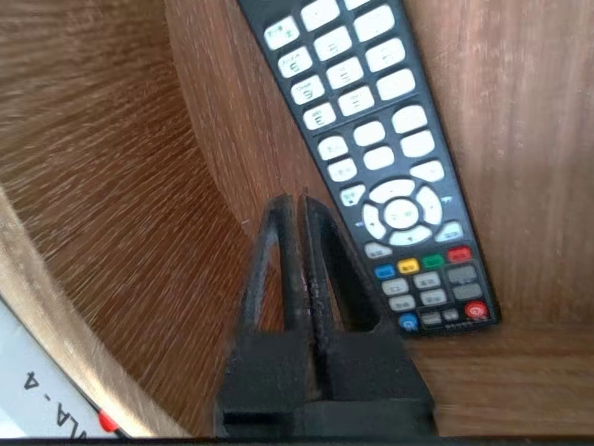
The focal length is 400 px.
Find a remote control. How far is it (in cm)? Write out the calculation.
Location: (336, 44)
Opposite edges: (325, 182), (440, 127)
Apparent span = √((440 - 325)² + (182 - 127)²) = 127 px
True span ≈ 4.7 cm
Distance = focal length · true span / apparent span = 400 · 4.7 / 127 = 14.8 cm
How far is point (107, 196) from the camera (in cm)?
13.3
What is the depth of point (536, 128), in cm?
14.9
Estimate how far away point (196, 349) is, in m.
0.15
